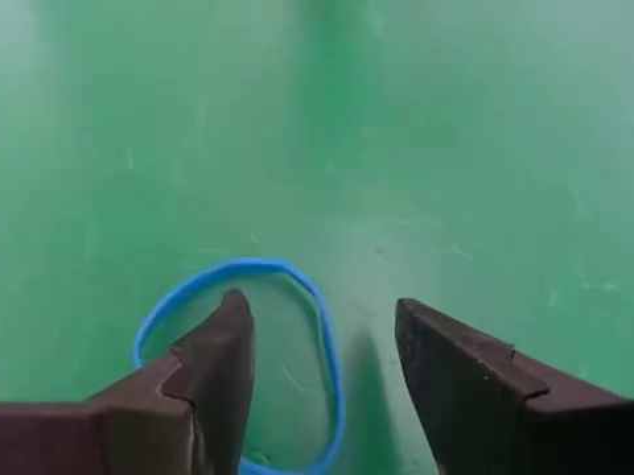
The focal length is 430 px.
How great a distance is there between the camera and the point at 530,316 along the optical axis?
137mm

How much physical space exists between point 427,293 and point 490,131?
0.074 meters

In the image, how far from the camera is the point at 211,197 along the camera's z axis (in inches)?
5.61

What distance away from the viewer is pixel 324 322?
12.8 centimetres

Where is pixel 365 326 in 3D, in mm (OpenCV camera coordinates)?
(14, 27, 129)

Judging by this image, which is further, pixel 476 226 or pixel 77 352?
pixel 476 226

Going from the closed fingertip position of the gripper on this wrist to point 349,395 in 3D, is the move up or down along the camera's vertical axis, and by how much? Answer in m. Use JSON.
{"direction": "down", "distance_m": 0.025}

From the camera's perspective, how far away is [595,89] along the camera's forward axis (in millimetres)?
185

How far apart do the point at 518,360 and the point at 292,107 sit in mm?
121

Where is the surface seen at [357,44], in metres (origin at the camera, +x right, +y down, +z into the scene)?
(0.017, -0.081, 0.181)

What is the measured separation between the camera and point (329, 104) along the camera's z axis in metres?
0.165

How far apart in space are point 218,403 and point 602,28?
23.3 centimetres

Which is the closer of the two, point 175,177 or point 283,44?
point 175,177

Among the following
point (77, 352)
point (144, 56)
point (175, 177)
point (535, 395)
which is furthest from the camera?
point (144, 56)

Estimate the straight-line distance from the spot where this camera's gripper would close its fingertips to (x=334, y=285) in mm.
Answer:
25

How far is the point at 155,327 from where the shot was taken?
122mm

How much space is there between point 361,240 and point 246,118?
0.208ft

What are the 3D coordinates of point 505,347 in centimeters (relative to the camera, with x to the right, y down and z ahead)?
(3.4, 2.0, 7.9)

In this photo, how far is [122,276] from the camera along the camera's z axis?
0.417 ft

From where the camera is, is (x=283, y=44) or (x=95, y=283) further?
(x=283, y=44)

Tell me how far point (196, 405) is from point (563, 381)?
0.179ft

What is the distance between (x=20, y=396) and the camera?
0.359 feet

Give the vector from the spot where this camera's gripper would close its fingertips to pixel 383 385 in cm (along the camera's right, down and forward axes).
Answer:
(1.6, 2.3, 1.3)

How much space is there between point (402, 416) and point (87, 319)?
0.308 ft

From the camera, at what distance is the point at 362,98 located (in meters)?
0.169

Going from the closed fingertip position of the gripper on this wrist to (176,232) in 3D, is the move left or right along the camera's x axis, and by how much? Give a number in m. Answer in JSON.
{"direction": "left", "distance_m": 0.049}

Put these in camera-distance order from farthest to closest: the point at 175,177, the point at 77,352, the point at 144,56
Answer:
the point at 144,56 > the point at 175,177 > the point at 77,352
